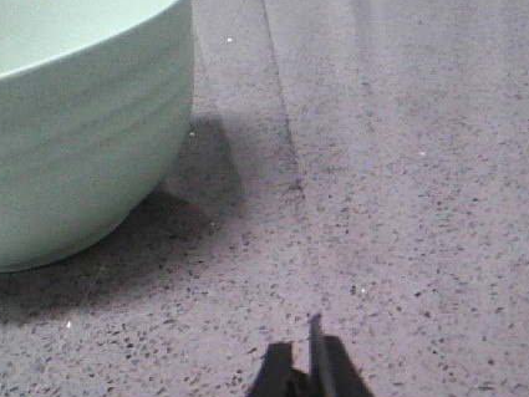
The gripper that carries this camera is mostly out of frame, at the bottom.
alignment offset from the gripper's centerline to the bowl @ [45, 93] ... 9 centimeters left, then 4 centimeters up
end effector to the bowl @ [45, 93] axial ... 11 centimeters
